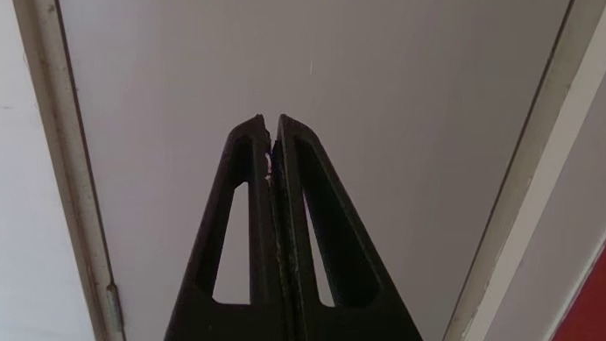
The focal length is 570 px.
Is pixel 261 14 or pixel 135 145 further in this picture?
pixel 135 145

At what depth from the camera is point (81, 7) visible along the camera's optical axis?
0.55 m

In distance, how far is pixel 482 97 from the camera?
64.0cm

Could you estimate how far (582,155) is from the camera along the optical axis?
648 millimetres

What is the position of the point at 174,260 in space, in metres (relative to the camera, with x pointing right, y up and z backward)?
(-0.179, -0.126, -0.787)

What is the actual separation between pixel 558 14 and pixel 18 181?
607mm

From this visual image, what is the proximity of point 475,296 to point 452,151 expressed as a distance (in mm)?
265

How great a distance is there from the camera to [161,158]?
0.67 metres

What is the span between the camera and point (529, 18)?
0.58 m

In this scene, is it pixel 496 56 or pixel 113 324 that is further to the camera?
pixel 113 324

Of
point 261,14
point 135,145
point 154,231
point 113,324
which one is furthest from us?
point 113,324

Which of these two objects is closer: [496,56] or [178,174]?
[496,56]

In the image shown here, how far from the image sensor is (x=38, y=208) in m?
0.68

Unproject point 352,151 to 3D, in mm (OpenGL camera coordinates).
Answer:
(55, 22, -676)

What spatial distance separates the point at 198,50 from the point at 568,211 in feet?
1.50

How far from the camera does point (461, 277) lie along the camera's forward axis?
32.32 inches

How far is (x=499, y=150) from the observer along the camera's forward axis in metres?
0.69

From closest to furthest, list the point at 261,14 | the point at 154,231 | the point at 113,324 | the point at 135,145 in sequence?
the point at 261,14 < the point at 135,145 < the point at 154,231 < the point at 113,324

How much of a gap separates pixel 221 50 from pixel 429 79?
21.9 centimetres

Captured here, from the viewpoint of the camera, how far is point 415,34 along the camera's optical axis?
0.59 meters

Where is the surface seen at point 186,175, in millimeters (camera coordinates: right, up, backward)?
(-142, -7, -690)

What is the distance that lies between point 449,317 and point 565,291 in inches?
6.43

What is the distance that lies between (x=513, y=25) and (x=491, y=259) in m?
0.33
